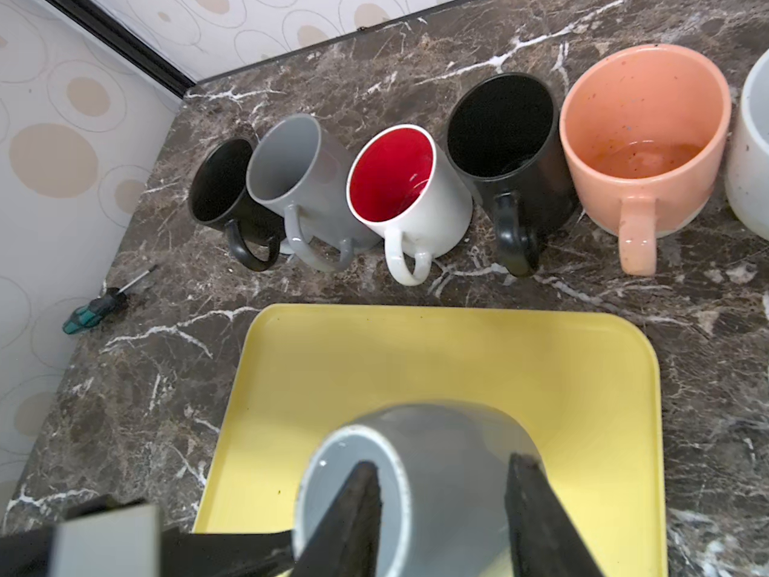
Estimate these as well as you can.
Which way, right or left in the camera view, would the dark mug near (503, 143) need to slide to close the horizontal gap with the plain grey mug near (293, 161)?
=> left
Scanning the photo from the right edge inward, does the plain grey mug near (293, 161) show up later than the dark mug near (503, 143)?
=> yes
